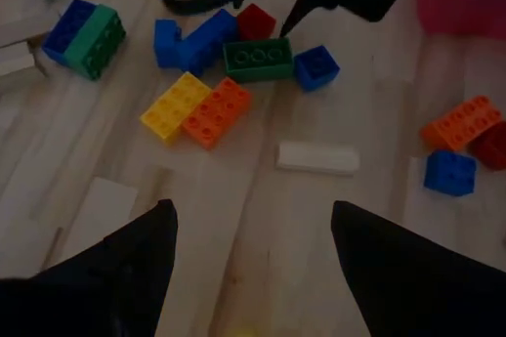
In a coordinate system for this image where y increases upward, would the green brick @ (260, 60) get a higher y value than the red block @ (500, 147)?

yes

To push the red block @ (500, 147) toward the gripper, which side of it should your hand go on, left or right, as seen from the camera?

right

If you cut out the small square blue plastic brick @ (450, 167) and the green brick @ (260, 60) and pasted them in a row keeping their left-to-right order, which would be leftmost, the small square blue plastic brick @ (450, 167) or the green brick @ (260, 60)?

the green brick

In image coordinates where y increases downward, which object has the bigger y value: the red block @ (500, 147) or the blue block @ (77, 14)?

the red block

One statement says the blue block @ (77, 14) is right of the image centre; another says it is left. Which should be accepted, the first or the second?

the second

